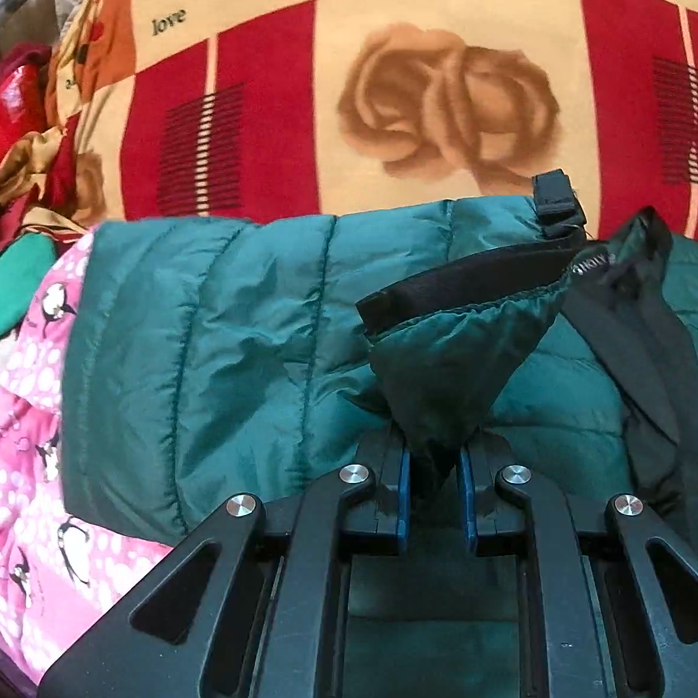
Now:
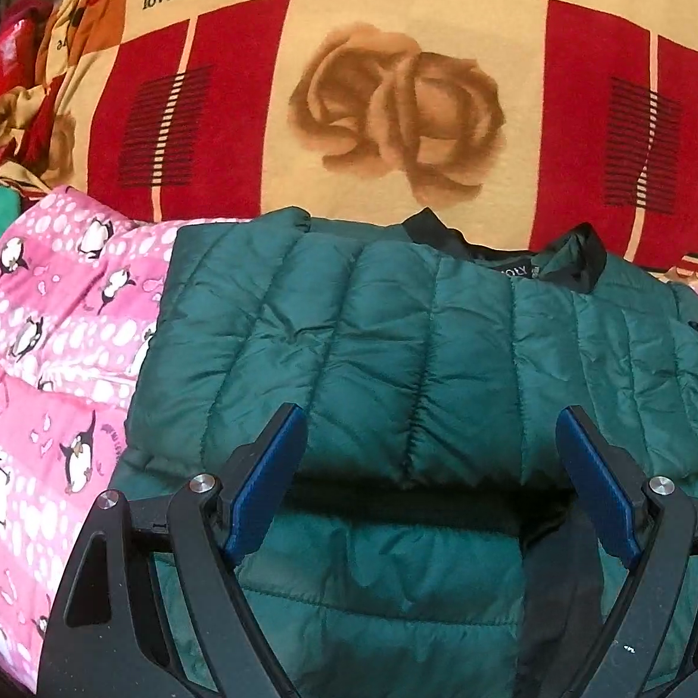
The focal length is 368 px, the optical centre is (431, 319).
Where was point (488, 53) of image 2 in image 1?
[532, 43]
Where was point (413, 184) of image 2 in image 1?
[479, 182]
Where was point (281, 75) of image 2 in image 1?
[322, 84]
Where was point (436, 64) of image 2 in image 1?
[483, 58]
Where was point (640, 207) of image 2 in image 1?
[694, 183]
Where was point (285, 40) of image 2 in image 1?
[319, 48]
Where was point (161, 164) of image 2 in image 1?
[206, 188]
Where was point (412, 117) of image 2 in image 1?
[468, 114]
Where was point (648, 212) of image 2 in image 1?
out of view
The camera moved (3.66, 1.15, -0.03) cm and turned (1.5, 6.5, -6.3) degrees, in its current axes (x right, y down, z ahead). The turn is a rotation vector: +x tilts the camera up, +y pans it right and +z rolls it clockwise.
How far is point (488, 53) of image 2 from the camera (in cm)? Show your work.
Same point in image 1: (532, 43)
Lens distortion: too large to triangulate
Depth by eye ≈ 27.8 cm
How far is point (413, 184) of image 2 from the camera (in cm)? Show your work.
Same point in image 1: (479, 182)
Lens distortion: too large to triangulate
Depth by eye ≈ 32.0 cm
